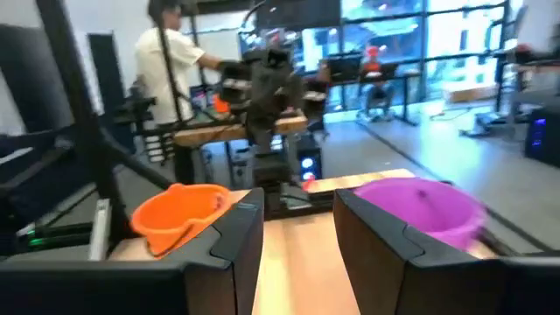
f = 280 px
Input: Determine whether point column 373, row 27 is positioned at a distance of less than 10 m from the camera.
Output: Yes.
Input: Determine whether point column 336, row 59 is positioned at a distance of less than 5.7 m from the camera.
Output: Yes.
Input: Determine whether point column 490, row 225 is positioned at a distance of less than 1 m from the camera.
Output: No.
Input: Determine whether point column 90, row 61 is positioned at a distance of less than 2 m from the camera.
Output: No.
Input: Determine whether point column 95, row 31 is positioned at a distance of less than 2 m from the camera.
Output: No.
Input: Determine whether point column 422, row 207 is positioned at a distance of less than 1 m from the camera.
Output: Yes.
